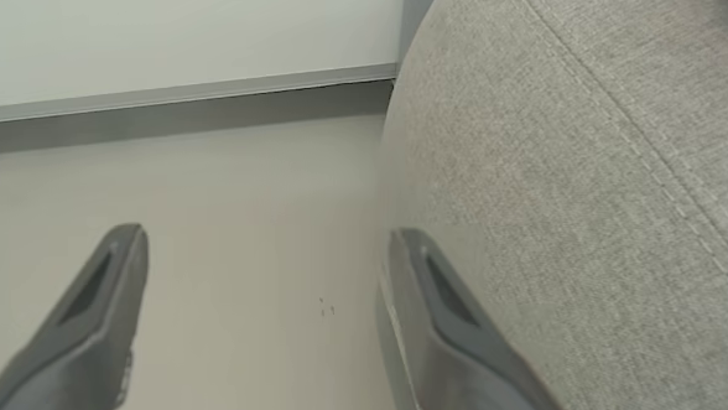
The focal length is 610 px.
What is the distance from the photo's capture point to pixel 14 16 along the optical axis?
0.528m

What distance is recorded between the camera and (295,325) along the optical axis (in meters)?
0.524

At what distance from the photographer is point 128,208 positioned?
60.2 centimetres

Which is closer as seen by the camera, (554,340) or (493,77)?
(554,340)

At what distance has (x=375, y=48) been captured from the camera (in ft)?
2.144

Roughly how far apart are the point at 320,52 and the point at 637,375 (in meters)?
0.514

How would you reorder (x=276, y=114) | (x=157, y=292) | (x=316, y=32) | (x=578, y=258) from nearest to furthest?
(x=578, y=258) < (x=157, y=292) < (x=316, y=32) < (x=276, y=114)

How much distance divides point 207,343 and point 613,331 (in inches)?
14.95

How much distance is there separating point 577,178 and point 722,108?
0.045m

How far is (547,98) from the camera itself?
0.798 feet

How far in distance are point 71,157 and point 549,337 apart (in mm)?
594

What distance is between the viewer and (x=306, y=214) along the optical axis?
2.004ft

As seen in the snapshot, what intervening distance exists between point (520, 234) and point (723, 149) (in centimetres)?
6.7

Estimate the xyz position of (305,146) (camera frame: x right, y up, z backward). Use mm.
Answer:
(-65, 65, -678)

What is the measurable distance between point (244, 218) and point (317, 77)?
17.8 centimetres

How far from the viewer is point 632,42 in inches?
9.19

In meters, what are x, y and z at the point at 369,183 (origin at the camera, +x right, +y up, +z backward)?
(0.005, 0.022, -0.644)

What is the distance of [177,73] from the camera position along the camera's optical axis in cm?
61.8

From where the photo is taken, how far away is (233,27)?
59.6 centimetres

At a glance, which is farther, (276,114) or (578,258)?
(276,114)

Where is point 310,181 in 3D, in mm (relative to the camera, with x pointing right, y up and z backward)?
(-57, 25, -643)

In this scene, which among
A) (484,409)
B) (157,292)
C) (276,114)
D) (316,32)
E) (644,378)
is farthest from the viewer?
(276,114)
